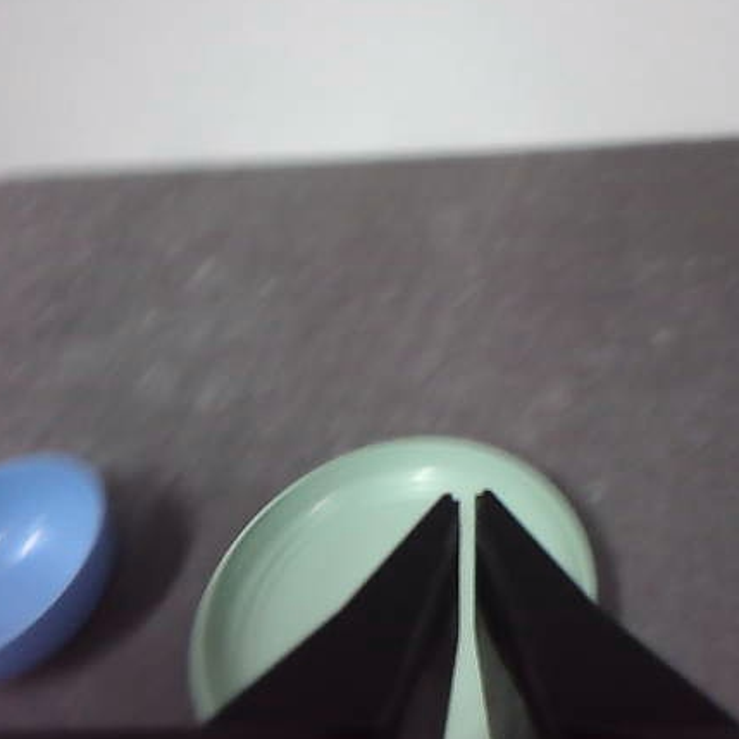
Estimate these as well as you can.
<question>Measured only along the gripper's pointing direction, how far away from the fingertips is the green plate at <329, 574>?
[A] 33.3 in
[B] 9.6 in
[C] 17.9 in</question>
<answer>[B]</answer>
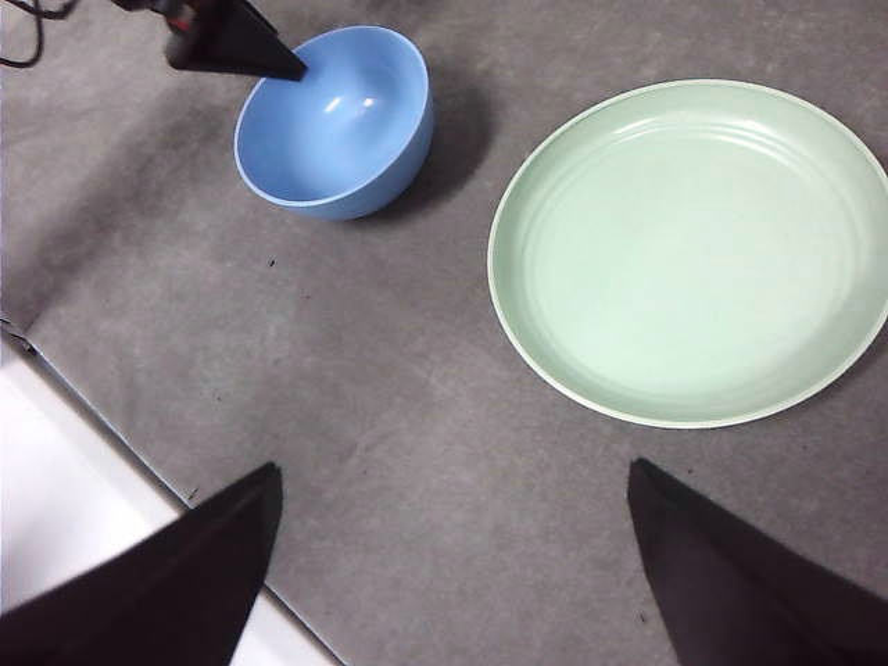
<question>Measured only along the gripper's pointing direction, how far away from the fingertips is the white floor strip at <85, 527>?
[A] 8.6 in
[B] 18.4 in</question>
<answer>[A]</answer>
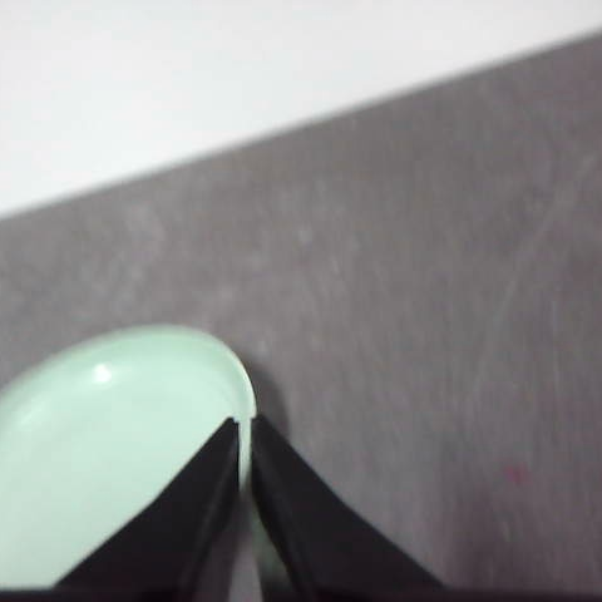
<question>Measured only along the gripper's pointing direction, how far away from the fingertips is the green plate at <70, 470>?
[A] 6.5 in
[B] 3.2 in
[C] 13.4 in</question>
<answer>[A]</answer>
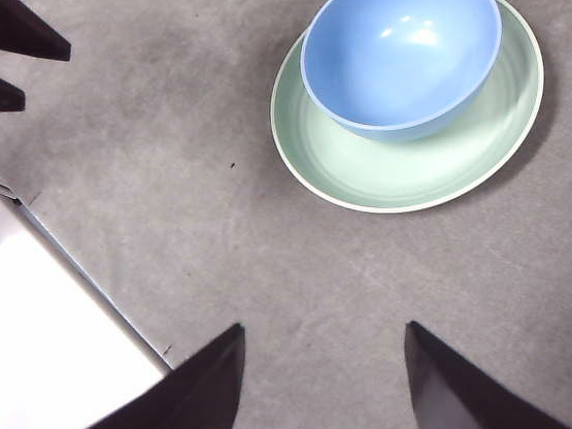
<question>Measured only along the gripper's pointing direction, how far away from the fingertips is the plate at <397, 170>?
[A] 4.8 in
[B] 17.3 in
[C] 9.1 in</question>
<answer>[C]</answer>
